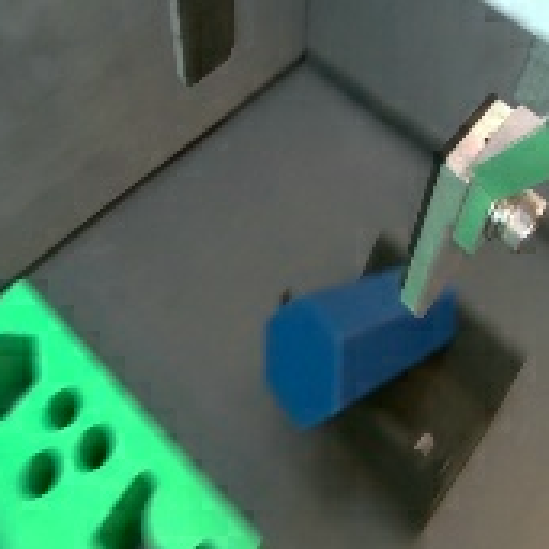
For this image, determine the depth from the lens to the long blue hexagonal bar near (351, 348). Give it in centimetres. Around 24.0 centimetres.
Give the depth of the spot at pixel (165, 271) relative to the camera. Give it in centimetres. Looks like 42.5 centimetres.
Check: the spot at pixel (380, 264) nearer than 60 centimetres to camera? Yes
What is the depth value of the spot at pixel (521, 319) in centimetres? Approximately 38.5 centimetres.
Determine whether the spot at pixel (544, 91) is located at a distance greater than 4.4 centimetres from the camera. Yes
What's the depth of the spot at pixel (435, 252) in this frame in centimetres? Close to 11.7 centimetres.
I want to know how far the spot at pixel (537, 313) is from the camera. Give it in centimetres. The camera is 38.7 centimetres from the spot at pixel (537, 313).
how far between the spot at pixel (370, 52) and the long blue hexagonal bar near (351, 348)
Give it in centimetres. 33.7 centimetres
